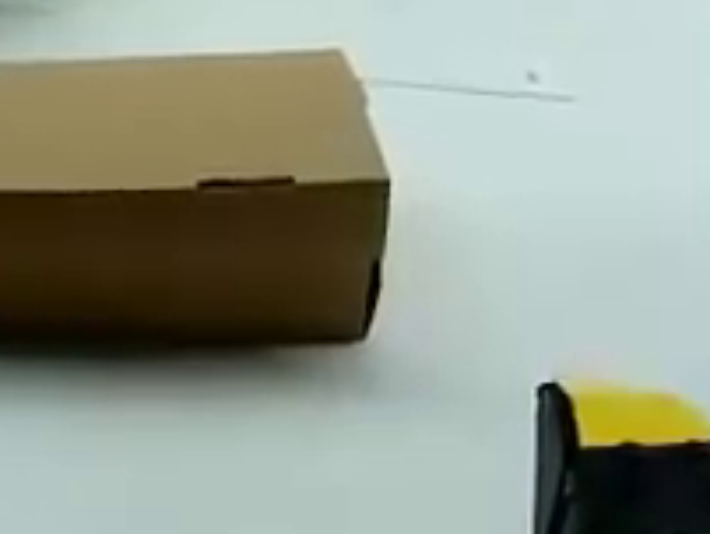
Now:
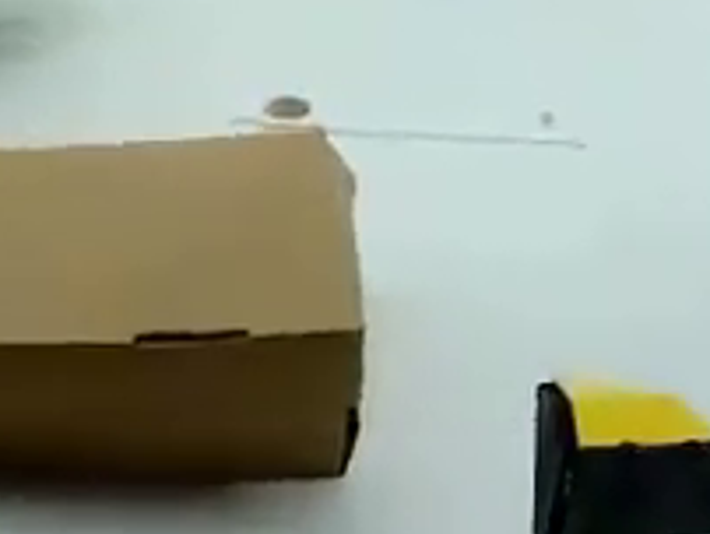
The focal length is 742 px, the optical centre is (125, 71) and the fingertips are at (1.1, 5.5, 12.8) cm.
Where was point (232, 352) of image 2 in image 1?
[278, 201]
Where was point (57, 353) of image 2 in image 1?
[124, 201]
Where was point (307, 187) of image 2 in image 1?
[331, 88]
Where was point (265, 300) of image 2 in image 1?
[305, 162]
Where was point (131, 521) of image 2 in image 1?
[176, 381]
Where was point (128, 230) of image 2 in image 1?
[178, 115]
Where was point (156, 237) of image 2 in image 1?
[204, 119]
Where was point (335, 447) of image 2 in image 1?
[359, 306]
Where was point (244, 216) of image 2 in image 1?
[276, 106]
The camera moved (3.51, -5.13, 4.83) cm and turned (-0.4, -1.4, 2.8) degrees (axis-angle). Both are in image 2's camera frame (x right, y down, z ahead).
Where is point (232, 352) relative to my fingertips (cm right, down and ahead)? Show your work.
Match in image 1: (278, 201)
Lens distortion: too large to triangulate
Depth by eye ≈ 24.6 cm
Right of the camera ≈ 3.8 cm
Down from the camera ≈ 9.9 cm
From the fingertips = (right, down, depth) − fingertips = (3.8, 9.9, 24.6) − (1.1, 5.5, 12.8) = (2.7, 4.4, 11.8) cm
Would closing now pinch that exact spot? no
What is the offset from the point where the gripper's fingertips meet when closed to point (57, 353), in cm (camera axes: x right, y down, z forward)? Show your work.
Match in image 1: (124, 201)
Lens distortion: too large to triangulate
Depth by eye ≈ 25.8 cm
Right of the camera ≈ -2.5 cm
Down from the camera ≈ 10.3 cm
From the fingertips = (right, down, depth) − fingertips = (-2.5, 10.3, 25.8) − (1.1, 5.5, 12.8) = (-3.6, 4.8, 13.0) cm
Would closing now pinch that exact spot? no
